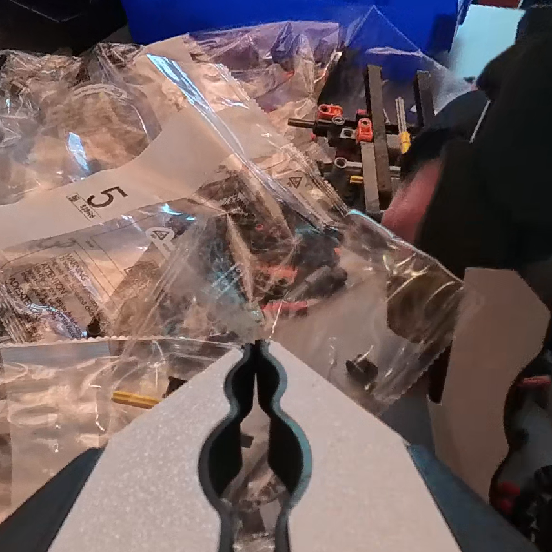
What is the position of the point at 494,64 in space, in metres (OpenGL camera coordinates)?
(0.055, 0.050, -0.152)

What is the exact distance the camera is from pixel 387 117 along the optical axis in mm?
375

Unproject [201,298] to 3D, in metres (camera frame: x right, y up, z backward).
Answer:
(-0.037, -0.014, -0.253)

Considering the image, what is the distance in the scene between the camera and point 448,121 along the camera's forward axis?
0.188m

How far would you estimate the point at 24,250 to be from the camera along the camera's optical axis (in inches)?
9.80

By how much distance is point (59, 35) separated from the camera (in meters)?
0.505

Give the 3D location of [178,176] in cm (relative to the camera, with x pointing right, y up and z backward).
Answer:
(-5.5, 4.9, -30.7)

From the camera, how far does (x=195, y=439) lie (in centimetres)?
9.1

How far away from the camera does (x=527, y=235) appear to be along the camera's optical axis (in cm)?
15.0

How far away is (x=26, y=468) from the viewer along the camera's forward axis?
181 mm

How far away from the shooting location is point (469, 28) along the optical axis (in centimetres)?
57.8

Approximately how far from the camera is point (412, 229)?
7.63 inches
